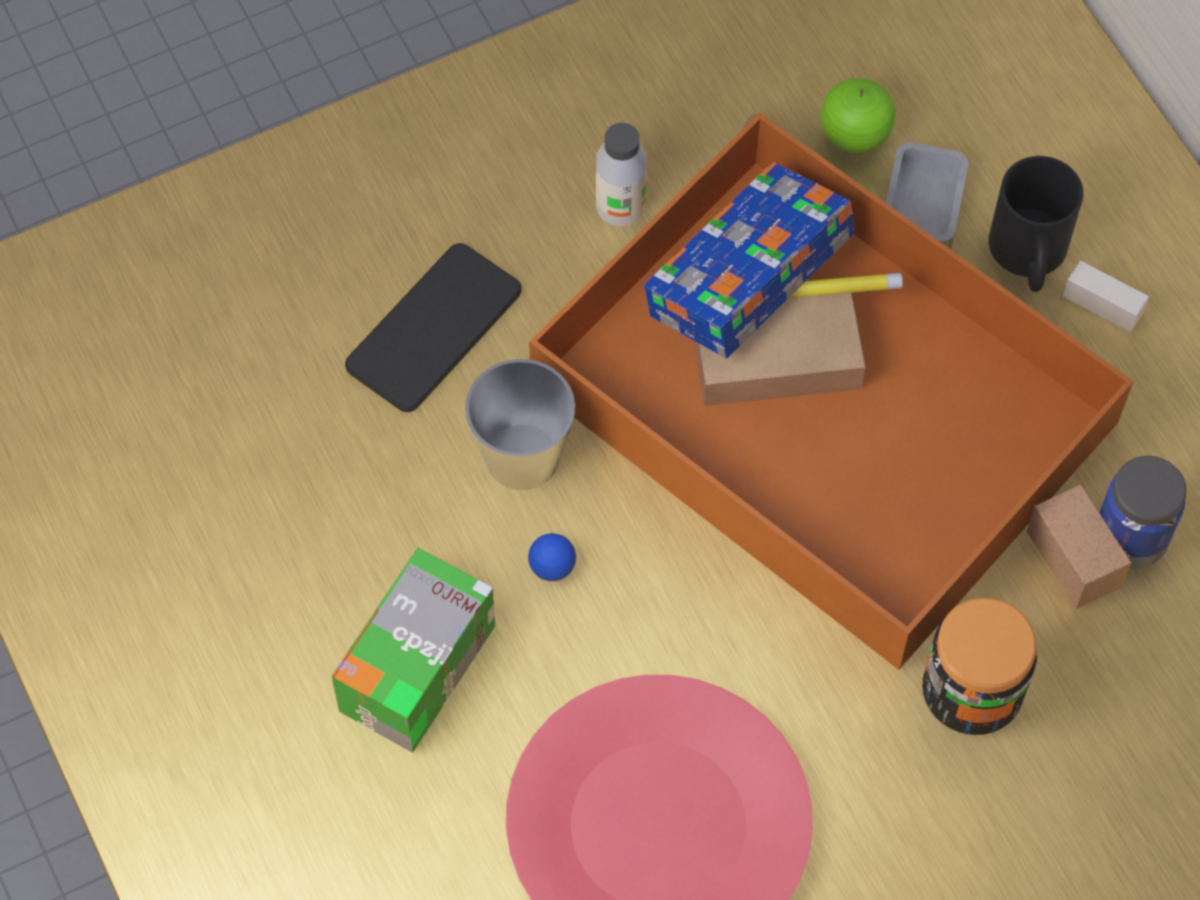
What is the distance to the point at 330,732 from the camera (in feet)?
7.53

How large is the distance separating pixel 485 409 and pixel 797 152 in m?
0.36

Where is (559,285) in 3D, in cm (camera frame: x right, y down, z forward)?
(-3.5, -14.3, 248.0)

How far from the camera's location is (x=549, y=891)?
2219mm

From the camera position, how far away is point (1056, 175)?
96.61 inches

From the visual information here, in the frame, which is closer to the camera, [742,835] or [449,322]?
[742,835]

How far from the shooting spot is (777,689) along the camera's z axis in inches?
91.05

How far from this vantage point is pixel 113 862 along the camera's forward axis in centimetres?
224.5

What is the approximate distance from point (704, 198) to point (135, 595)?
59.6 centimetres

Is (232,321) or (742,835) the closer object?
(742,835)

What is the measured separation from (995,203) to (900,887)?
63.6 centimetres

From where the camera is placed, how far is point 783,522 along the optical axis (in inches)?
93.54

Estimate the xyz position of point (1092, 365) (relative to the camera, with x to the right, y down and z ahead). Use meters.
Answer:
(0.409, -0.070, 2.375)

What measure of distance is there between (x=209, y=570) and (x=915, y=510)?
0.59 meters

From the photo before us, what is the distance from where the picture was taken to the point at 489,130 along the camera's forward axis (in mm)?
2551

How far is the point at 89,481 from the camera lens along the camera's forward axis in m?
2.39
